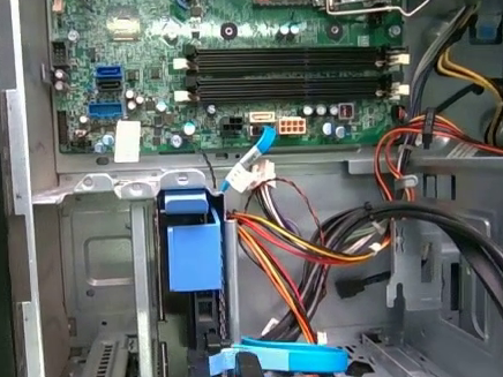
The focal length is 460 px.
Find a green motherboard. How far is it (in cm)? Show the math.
Location: (190, 31)
Edge pixels: (51, 34), (402, 28)
Size in the image = √((402 - 51)² + (34 - 28)²) = 351 px
Physical size ≈ 24.5 cm
Distance = focal length · physical size / size in the image = 460 · 24.5 / 351 = 32.1 cm
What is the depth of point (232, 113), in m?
0.316
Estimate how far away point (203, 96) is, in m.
0.310
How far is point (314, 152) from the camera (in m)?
0.334
